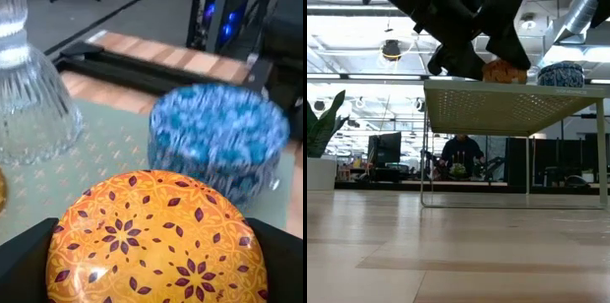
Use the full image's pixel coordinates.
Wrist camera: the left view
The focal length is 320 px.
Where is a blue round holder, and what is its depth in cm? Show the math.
Location: (218, 139)
Edge pixels: (152, 107), (278, 163)
Size in the image = √((278 - 152)² + (163 - 107)²) = 138 px
Physical size ≈ 6.8 cm
Depth = focal length × physical size / size in the image = 320 × 6.8 / 138 = 15.8 cm
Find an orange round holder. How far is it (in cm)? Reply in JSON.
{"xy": [155, 260], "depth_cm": 9.2}
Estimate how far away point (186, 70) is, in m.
0.556
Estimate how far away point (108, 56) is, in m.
0.590
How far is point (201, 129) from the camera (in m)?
0.156
